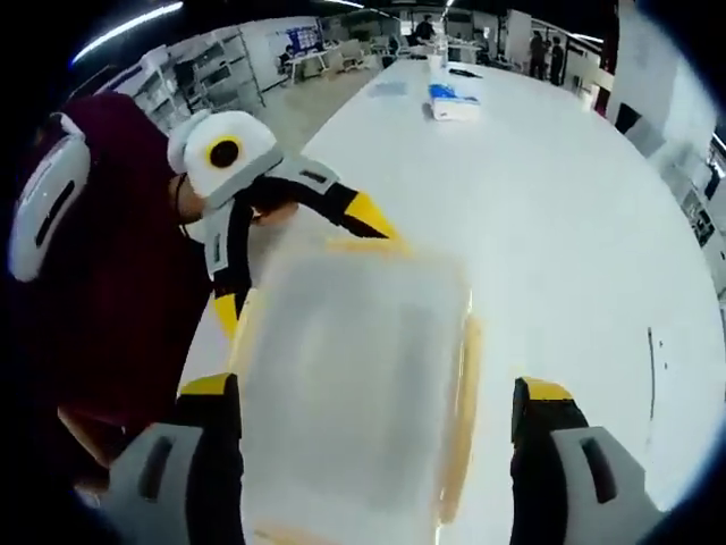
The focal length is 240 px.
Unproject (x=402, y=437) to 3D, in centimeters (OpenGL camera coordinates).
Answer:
(2.0, -12.8, -15.9)

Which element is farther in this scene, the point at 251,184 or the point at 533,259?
the point at 533,259

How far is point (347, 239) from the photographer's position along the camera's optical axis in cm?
27.1

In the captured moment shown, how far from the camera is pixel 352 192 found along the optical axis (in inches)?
6.75

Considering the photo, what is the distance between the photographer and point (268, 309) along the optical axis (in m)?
0.234

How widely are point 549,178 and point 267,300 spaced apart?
1.508ft

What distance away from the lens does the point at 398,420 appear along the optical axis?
16.7 cm

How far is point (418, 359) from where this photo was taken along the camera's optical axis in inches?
7.60

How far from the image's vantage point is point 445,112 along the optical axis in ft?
1.356

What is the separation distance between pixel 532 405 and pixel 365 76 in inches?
220.23

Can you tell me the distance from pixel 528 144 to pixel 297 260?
19.19 inches

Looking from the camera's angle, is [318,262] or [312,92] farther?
[312,92]

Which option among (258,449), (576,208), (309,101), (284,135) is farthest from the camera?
(309,101)

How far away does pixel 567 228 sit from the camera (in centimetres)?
24.8

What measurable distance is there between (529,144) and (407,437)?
1.770 ft

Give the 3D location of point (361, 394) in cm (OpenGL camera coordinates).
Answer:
(-1.3, -9.8, -18.2)

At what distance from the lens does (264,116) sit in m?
3.113

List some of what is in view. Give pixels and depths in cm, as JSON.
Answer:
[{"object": "long white table", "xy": [567, 227], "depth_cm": 24.9}]
